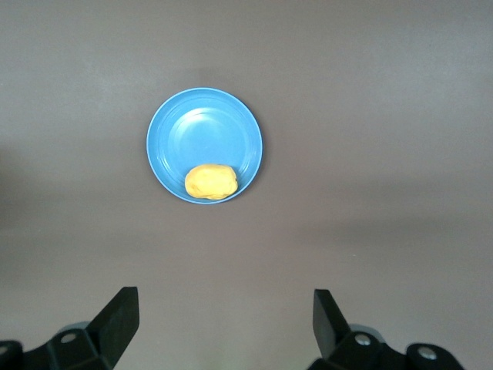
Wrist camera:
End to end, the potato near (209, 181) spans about 88 mm.
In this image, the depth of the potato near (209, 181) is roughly 500 mm.
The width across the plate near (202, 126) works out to 200 mm.
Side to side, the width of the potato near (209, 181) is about 59 mm.
